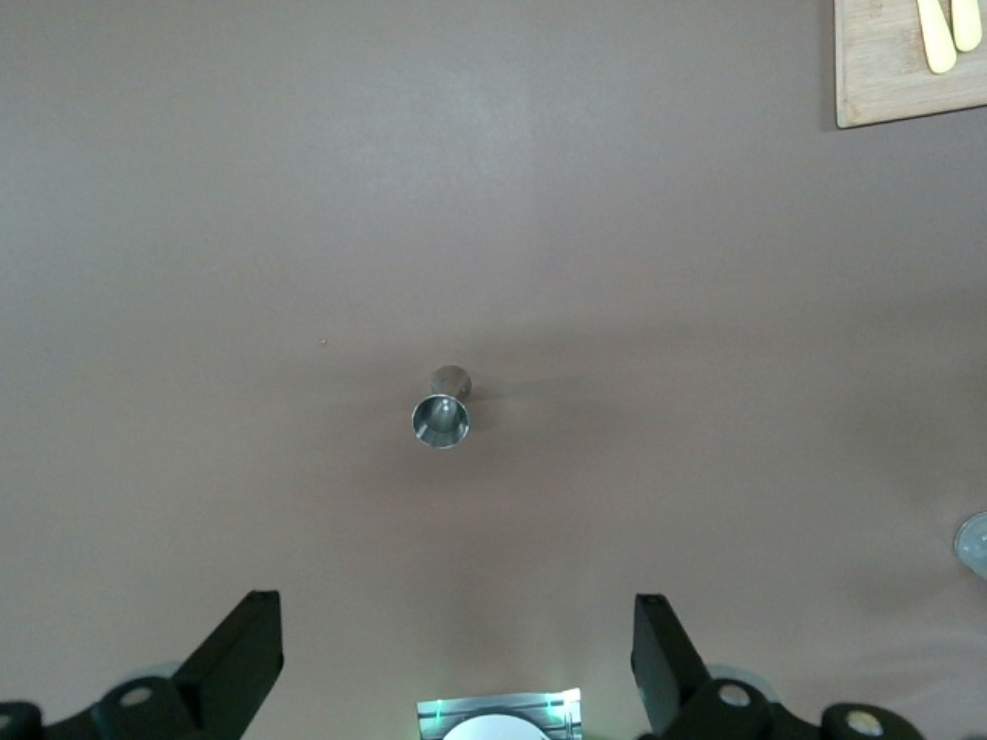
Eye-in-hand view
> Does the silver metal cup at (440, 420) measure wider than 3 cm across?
yes
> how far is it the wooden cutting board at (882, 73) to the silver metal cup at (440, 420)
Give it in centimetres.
~49.5 cm
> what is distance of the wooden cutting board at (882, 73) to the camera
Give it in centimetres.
~51.9 cm
